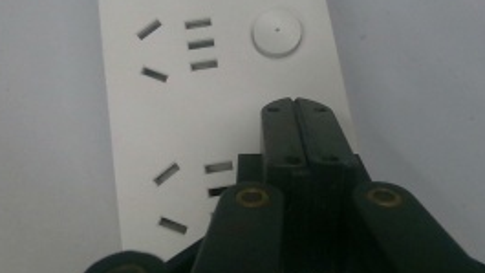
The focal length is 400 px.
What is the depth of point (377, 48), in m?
0.15
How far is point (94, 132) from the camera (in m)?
0.14
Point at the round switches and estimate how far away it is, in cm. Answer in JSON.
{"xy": [277, 32], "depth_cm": 11.2}
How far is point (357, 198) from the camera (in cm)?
6.9
